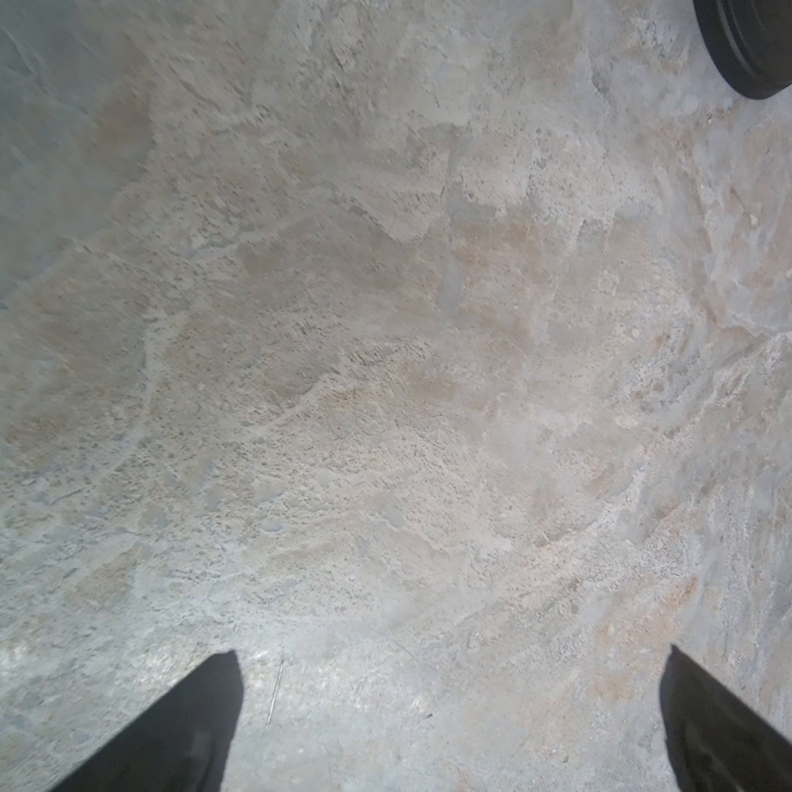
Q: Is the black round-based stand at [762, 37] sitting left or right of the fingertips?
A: Right
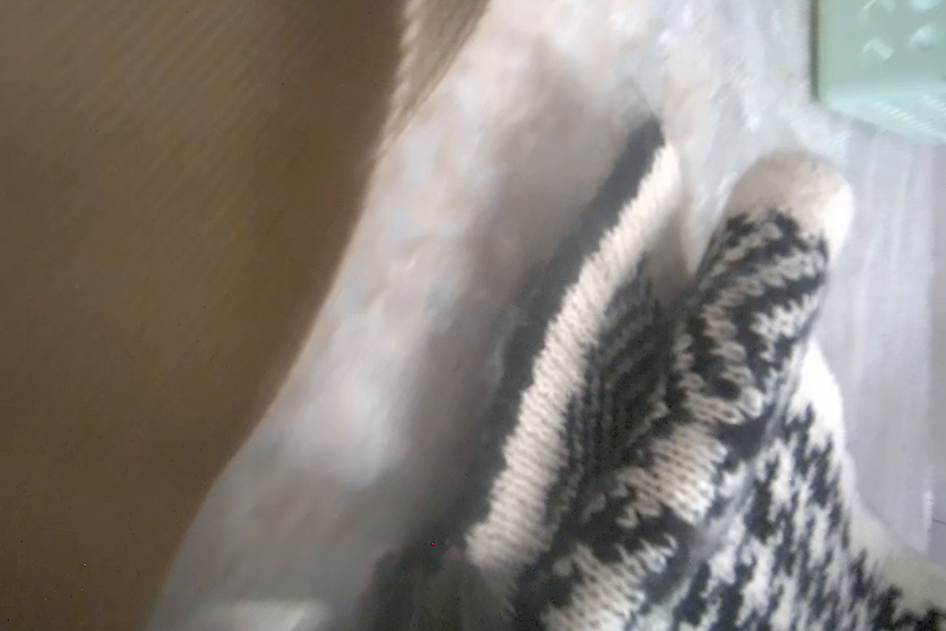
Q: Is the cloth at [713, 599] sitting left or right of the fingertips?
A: Right
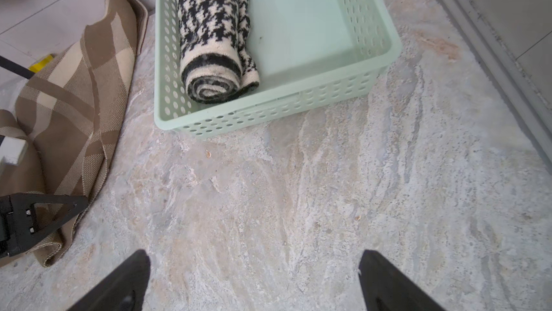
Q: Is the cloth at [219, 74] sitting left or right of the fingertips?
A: Left
